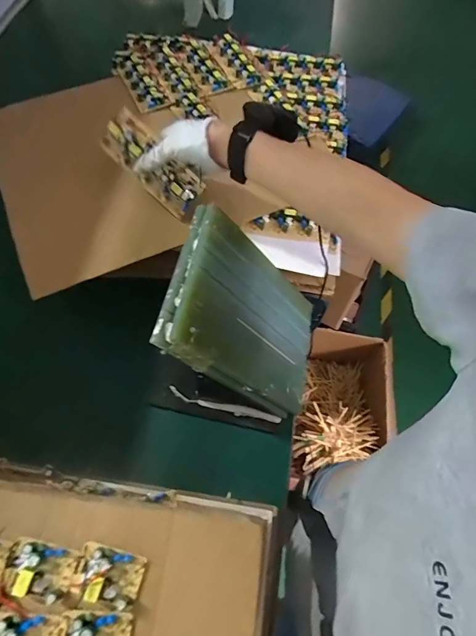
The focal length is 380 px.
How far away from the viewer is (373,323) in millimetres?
1153

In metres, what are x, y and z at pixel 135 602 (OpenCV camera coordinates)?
(-0.079, 0.218, 0.291)

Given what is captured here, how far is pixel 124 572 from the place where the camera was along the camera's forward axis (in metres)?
0.299

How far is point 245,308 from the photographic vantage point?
46.8 centimetres

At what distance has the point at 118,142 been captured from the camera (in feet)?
1.622

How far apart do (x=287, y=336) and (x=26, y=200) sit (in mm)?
421

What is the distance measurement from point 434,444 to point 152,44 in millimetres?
830

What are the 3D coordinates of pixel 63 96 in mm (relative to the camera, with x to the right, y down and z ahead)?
(-288, -365, 626)

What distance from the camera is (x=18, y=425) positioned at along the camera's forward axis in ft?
2.525

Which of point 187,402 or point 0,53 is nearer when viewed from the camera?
point 187,402

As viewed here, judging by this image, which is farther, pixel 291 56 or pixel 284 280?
pixel 291 56

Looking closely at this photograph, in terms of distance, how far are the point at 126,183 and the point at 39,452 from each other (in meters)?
0.567

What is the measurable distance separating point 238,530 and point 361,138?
7.070 feet

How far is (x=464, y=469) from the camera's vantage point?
20.5 cm

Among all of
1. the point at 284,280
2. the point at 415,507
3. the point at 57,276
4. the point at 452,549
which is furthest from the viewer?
the point at 284,280

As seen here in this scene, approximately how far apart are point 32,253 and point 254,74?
1.559ft

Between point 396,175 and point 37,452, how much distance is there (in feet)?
7.400

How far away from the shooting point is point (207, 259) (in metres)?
0.424

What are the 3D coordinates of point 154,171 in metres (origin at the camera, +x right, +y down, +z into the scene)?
(-0.108, -0.188, 0.491)

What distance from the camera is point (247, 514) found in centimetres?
43.7

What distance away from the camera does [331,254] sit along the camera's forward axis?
0.565m

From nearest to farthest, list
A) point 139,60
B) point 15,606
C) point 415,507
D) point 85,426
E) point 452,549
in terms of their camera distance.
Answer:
point 452,549 < point 415,507 < point 15,606 < point 139,60 < point 85,426

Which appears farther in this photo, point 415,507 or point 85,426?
point 85,426
